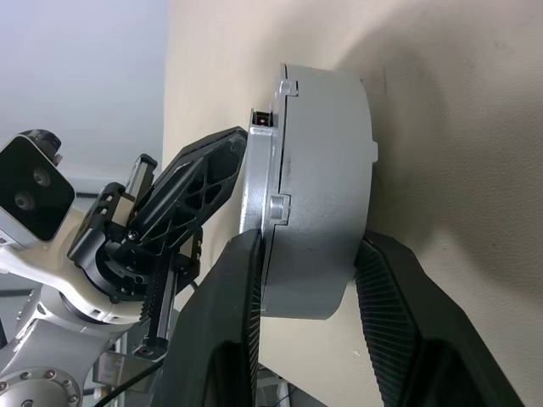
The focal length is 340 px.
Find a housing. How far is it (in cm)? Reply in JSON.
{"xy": [327, 170], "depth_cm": 8.3}
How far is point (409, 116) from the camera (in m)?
0.11
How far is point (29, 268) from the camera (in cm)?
14.4
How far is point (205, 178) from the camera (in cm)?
13.1
